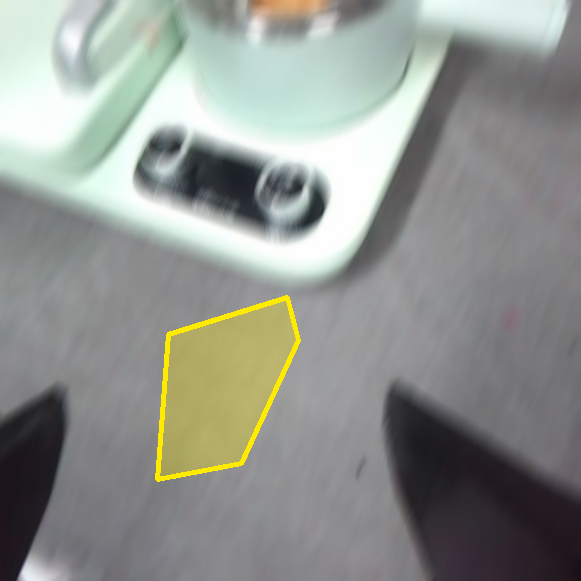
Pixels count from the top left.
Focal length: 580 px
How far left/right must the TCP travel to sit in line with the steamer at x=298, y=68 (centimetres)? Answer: 4.3 cm to the right
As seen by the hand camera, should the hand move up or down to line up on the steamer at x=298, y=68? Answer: up
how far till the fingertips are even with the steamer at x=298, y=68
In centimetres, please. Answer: about 25.7 cm
